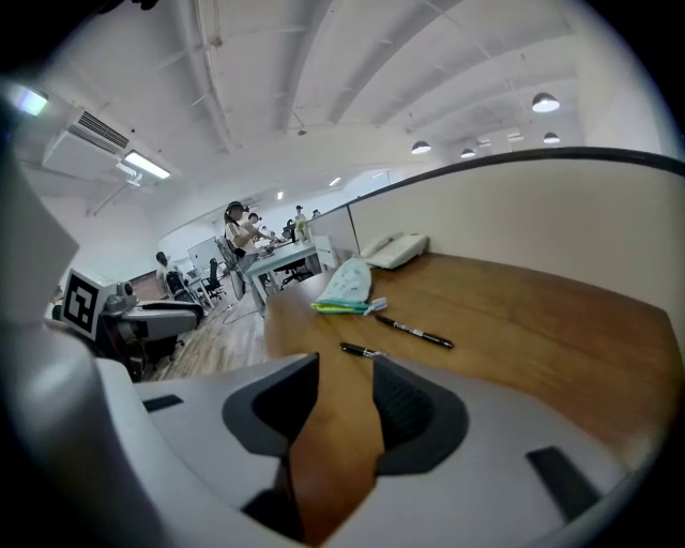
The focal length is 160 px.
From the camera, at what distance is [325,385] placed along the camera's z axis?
204mm

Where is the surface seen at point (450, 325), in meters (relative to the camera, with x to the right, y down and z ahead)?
(0.175, 0.085, 0.235)

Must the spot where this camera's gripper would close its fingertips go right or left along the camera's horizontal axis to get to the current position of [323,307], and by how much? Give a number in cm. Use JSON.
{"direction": "left", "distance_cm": 4.5}

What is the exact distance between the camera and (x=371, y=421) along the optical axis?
14.4cm

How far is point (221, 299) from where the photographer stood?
138.14 inches

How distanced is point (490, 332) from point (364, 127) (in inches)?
210.13

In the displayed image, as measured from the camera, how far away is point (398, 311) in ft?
1.03

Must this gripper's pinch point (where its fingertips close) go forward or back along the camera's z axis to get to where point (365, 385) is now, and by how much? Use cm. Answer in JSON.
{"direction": "forward", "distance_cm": 8.3}

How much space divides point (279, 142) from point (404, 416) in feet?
15.54

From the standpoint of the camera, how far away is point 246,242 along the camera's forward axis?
67.63 inches

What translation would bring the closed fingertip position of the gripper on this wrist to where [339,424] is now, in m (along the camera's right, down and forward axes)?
(0.001, 0.121, 0.042)

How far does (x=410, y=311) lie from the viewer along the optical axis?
0.30m

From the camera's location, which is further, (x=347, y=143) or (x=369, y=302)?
(x=347, y=143)

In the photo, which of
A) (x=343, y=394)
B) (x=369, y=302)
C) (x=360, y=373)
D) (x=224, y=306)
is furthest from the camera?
(x=224, y=306)

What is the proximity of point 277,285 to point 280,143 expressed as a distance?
3395 mm

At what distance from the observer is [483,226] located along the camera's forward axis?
346mm

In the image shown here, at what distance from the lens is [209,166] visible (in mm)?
2723

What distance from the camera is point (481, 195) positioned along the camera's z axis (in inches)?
12.51

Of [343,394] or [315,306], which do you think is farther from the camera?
[315,306]

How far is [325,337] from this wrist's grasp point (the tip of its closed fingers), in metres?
0.21

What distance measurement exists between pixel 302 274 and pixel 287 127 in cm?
348.1

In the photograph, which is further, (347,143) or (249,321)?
(347,143)

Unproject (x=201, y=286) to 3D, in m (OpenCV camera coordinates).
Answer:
(-3.127, 0.253, 2.854)

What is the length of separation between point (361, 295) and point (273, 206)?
489.1 centimetres

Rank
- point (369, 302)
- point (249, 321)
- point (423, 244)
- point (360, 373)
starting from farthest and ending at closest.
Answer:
point (249, 321), point (423, 244), point (369, 302), point (360, 373)

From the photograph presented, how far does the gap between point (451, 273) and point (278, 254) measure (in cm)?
167.6

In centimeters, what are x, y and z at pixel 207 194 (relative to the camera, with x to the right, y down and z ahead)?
(-333.7, -195.4, 297.4)
